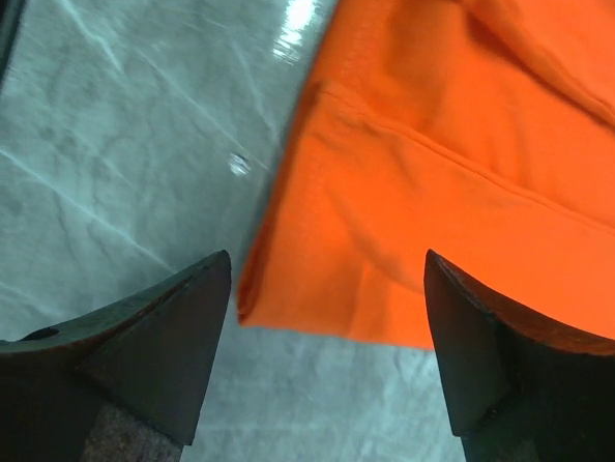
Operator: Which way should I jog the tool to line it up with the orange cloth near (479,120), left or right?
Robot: right
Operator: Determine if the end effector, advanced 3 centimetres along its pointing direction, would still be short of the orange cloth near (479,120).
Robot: yes
